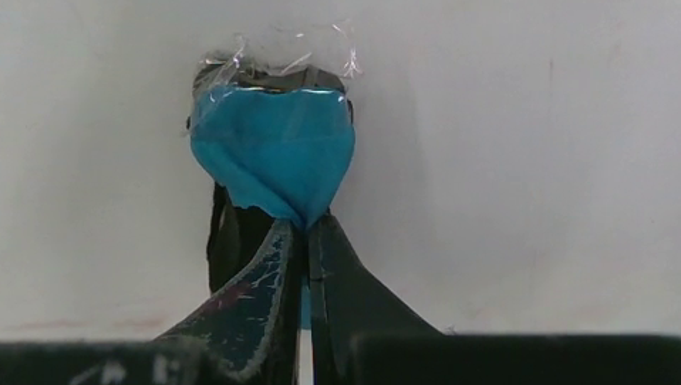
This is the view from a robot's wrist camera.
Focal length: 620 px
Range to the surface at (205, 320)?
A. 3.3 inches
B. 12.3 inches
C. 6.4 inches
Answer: A
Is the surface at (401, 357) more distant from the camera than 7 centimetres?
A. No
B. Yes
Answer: A
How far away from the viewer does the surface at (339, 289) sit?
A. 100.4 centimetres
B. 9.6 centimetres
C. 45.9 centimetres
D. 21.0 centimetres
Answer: B
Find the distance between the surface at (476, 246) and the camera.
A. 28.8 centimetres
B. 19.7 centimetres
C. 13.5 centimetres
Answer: B
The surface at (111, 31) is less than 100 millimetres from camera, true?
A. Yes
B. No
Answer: B
